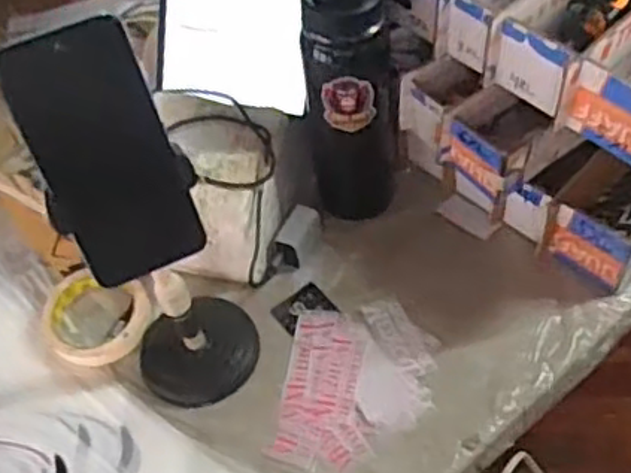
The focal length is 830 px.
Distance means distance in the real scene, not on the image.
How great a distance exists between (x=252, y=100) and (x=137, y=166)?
32.3 centimetres

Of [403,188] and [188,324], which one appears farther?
[403,188]

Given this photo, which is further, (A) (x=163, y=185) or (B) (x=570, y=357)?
(B) (x=570, y=357)

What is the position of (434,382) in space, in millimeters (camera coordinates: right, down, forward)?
(106, 130, 733)

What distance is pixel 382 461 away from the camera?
2.278 feet

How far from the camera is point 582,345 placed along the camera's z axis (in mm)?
746

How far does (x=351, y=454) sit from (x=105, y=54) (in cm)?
38.7

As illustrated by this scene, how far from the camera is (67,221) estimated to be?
20.52 inches

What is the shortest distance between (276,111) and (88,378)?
0.309m

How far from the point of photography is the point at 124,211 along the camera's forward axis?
535 millimetres

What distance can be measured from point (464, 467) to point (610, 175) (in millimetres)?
357

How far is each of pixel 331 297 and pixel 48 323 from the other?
27.2 centimetres

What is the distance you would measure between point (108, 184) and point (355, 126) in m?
0.293

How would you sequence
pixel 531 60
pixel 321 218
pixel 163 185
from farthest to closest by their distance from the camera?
pixel 321 218 > pixel 531 60 > pixel 163 185

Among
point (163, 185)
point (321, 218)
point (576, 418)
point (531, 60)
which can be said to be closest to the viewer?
point (163, 185)

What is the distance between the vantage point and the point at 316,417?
28.67 inches

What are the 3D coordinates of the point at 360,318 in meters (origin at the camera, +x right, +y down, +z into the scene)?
(0.043, 0.078, 0.791)

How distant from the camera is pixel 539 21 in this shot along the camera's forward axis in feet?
2.329

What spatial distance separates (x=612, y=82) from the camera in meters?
0.624

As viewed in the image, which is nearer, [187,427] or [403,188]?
[187,427]

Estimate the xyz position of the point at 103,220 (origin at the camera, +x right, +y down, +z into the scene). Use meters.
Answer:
(-0.132, -0.010, 0.531)

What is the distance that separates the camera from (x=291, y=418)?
2.411 feet

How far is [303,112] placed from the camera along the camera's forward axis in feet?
2.724
